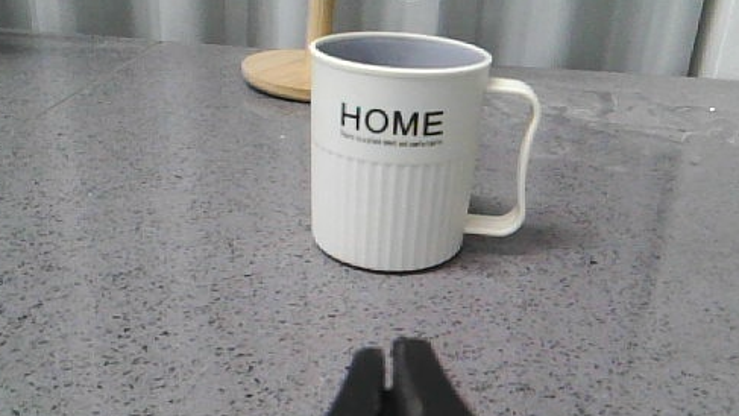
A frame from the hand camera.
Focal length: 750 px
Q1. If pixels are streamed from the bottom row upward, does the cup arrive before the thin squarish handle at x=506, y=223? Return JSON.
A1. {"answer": "no"}

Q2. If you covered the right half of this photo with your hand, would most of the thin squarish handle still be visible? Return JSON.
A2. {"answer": "no"}

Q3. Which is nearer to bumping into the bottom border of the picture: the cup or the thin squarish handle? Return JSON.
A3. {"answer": "the thin squarish handle"}

